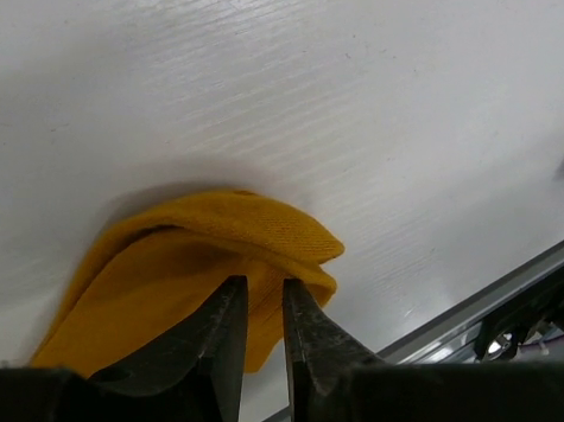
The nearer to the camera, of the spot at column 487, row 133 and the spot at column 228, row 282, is the spot at column 228, row 282.
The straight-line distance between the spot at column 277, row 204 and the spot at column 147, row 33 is 0.07 meters.
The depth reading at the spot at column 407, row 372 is 0.03 meters.
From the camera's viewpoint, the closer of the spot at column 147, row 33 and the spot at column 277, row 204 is the spot at column 147, row 33.
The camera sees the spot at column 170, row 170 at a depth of 0.14 meters.
